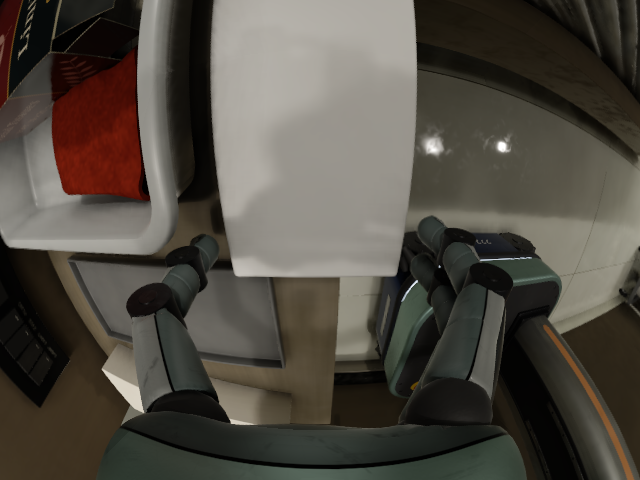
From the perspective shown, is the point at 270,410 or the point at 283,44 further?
the point at 270,410

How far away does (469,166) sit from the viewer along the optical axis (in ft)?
1.66

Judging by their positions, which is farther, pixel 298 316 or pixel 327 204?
pixel 298 316

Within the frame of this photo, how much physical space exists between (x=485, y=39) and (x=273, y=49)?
0.28m

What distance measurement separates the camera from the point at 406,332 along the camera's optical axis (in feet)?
1.41

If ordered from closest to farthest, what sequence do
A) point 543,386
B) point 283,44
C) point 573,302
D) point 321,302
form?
1. point 283,44
2. point 321,302
3. point 543,386
4. point 573,302

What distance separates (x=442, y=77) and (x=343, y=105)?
520 mm

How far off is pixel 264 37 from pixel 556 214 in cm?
96.8

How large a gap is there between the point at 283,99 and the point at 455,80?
1.815 feet

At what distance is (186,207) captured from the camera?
147 millimetres

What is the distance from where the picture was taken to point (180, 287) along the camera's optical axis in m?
0.09

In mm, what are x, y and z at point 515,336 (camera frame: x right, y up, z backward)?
(459, -227, -406)

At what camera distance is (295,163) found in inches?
4.15

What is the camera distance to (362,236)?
0.12m

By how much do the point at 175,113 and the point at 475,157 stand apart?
627 millimetres

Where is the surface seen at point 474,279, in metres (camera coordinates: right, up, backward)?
(0.050, -0.013, -0.066)

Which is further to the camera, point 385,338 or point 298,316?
point 385,338

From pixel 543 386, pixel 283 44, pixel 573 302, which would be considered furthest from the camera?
pixel 573 302

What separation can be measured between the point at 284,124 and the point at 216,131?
3.3 centimetres

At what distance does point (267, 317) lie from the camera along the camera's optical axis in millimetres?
186

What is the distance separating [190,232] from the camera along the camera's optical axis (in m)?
0.16

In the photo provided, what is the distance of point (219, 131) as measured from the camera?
0.321 feet

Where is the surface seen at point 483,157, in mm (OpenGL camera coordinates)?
(415, 209, -493)
